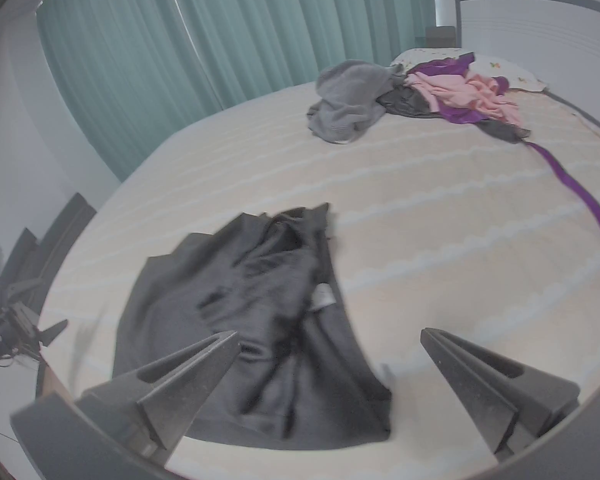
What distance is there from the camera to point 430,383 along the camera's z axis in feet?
0.326

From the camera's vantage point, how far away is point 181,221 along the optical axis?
1.094ft

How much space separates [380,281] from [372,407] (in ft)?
0.320

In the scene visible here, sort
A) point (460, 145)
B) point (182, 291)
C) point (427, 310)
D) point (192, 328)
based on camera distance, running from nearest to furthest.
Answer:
1. point (427, 310)
2. point (192, 328)
3. point (182, 291)
4. point (460, 145)

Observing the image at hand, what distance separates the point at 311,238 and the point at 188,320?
0.143m

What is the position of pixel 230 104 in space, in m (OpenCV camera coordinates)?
(-0.573, -1.052, 1.351)

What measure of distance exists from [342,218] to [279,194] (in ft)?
0.358

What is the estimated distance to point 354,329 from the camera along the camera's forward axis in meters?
0.145

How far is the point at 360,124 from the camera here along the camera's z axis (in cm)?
33.9

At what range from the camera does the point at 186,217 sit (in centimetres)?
33.6

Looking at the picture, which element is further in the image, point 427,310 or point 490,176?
point 490,176

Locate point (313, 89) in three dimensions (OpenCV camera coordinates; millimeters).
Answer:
(44, -681, 767)

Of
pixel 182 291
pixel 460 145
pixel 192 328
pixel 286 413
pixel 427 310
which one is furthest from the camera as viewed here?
pixel 460 145

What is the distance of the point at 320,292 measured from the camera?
17.4 centimetres

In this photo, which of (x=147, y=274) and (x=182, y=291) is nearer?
(x=182, y=291)

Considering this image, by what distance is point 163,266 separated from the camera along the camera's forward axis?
0.782 feet

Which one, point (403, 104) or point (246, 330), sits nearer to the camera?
point (246, 330)

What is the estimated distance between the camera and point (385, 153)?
275mm

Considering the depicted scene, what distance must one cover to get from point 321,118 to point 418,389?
39.8 cm

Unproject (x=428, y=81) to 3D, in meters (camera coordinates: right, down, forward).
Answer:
(0.265, -0.343, 0.300)

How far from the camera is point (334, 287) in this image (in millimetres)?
173

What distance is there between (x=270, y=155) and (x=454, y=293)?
37.8cm

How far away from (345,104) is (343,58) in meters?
1.307
